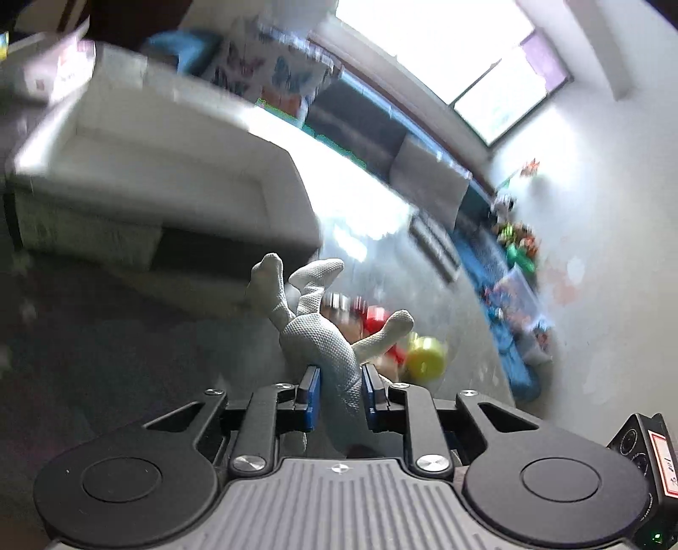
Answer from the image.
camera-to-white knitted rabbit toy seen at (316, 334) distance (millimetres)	157
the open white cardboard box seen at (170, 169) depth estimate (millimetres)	297
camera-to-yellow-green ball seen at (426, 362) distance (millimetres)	350
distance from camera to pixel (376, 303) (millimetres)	415
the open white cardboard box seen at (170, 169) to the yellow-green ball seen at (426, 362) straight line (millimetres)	368
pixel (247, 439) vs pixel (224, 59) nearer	pixel (247, 439)
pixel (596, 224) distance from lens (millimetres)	1619
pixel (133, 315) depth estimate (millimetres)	199
